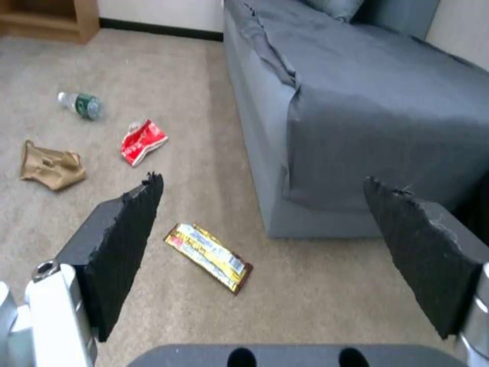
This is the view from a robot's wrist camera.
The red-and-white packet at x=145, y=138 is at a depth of 81.7 centimeters.
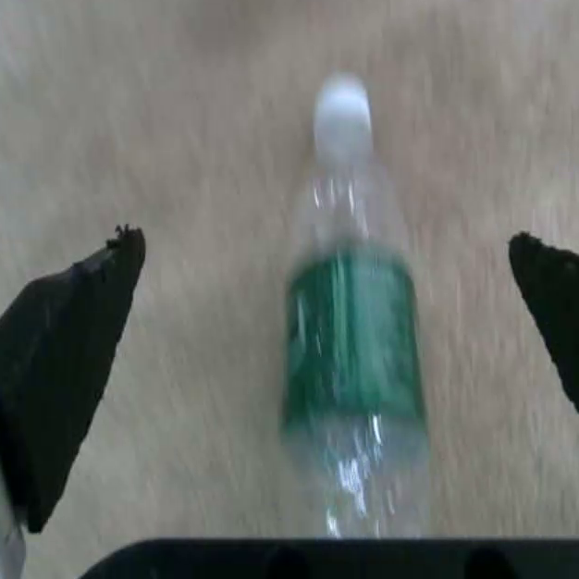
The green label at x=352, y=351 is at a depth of 16.4 centimeters.
